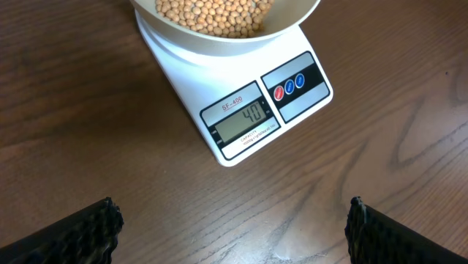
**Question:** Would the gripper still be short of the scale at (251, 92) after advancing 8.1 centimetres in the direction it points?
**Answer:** yes

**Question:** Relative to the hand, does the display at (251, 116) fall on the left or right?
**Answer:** right

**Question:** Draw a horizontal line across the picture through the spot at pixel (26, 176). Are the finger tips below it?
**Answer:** yes

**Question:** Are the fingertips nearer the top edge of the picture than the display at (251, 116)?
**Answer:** no

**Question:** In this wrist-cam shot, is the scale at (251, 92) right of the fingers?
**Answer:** yes

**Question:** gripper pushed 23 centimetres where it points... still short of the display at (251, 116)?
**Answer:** no

